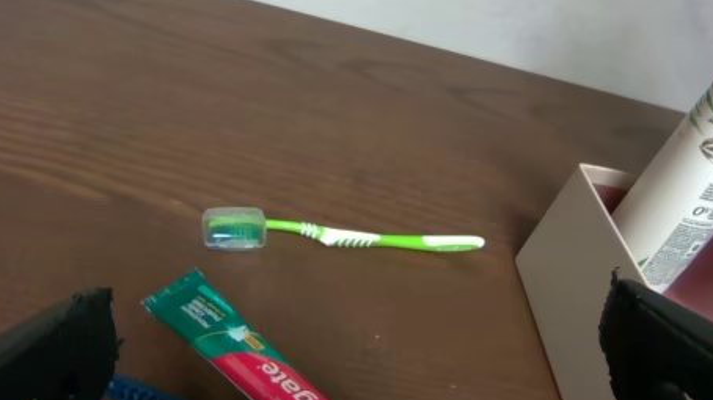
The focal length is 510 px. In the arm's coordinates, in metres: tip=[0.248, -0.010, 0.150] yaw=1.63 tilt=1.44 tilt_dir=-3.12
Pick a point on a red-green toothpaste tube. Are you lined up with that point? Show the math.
Red-green toothpaste tube: pixel (193, 309)
Going straight down, the gripper lands: below the image
Error right in the image: about -0.036 m
Error up in the image: about 0.100 m
Image right, in the arm's axes = (cos(yaw), sin(yaw)) = (cos(1.63), sin(1.63)) = (-0.059, 0.998)
Image up, in the arm's axes = (-sin(yaw), cos(yaw)) = (-0.998, -0.059)
Move = error right * image right + error up * image up = -0.036 * (-0.059, 0.998) + 0.100 * (-0.998, -0.059) = (-0.098, -0.042) m
New position = tip + move = (0.248, -0.010) + (-0.098, -0.042) = (0.150, -0.052) m
Distance to move = sqrt((-0.098)^2 + (-0.042)^2) = 0.107 m
Lined up (within 0.02 m)? 0.107 >= 0.02, so no
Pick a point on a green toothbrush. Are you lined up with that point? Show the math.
Green toothbrush: pixel (236, 225)
Going straight down, the gripper lands: below the image
Error right in the image: about -0.026 m
Error up in the image: about 0.162 m
Image right, in the arm's axes = (cos(yaw), sin(yaw)) = (cos(1.63), sin(1.63)) = (-0.059, 0.998)
Image up, in the arm's axes = (-sin(yaw), cos(yaw)) = (-0.998, -0.059)
Move = error right * image right + error up * image up = -0.026 * (-0.059, 0.998) + 0.162 * (-0.998, -0.059) = (-0.160, -0.036) m
New position = tip + move = (0.248, -0.010) + (-0.160, -0.036) = (0.088, -0.046) m
Distance to move = sqrt((-0.160)^2 + (-0.036)^2) = 0.164 m
Lined up (within 0.02 m)? 0.164 >= 0.02, so no
